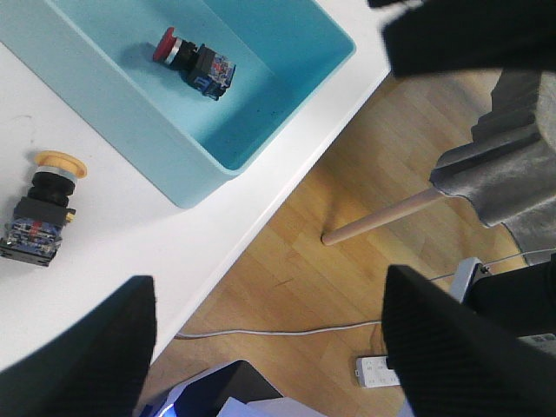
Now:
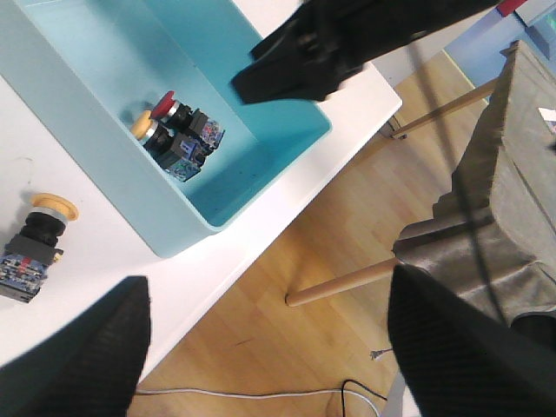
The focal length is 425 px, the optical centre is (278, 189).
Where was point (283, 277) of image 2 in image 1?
[317, 217]
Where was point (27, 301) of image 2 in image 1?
[46, 265]
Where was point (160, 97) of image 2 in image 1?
[160, 36]
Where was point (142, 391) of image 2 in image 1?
[189, 335]
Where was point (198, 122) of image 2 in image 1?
[205, 59]
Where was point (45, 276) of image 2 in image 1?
[59, 238]
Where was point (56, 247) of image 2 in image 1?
[68, 206]
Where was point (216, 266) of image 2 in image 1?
[242, 212]
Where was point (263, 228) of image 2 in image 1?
[288, 168]
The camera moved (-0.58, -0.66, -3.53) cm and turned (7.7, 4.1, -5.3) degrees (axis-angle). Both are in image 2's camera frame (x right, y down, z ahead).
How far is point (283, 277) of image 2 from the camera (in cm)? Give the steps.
In image 1: (317, 217)
Lens distortion: small
Without the rotation = (317, 217) rotated by (-7.7, -4.1, 5.3) degrees = (281, 277)
Shift in x = 281 - 283 = -2 px, too small to triangulate
Depth ~ 154.6 cm
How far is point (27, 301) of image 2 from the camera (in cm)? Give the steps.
In image 1: (46, 265)
Lens distortion: small
Without the rotation = (46, 265) rotated by (-7.7, -4.1, 5.3) degrees = (-13, 305)
Shift in x = -13 - 27 = -40 px
Pixels from centre = -13 - 278 = -291 px
Depth = (focal length * move right - pixels from centre * move ahead) / shift = (425 * (-0.58) - (-291) * (-3.53)) / (-40) = (-246.5 - 1027.23) / (-40) = -1273.73 / (-40) = 31.8 cm
